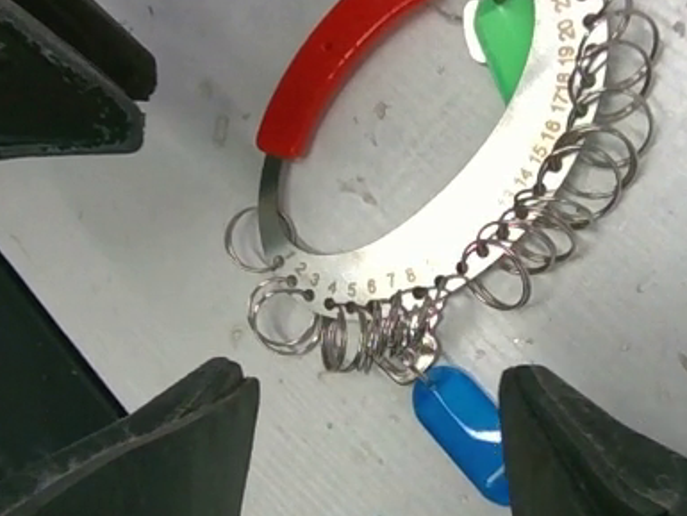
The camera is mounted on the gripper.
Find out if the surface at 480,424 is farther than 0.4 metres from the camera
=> No.
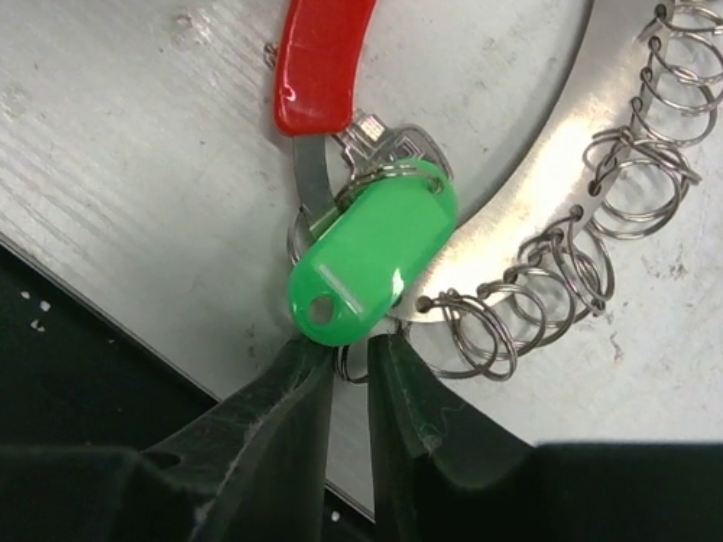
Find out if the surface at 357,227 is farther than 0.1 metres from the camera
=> Yes.
